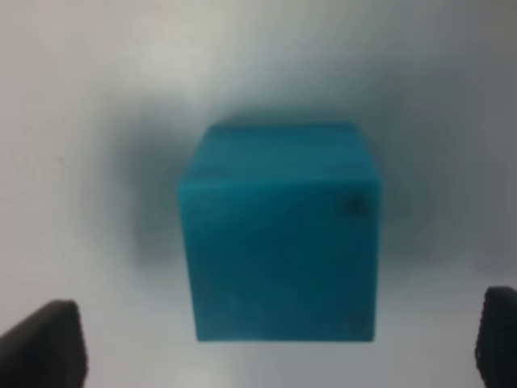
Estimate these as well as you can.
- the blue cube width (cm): 3.8
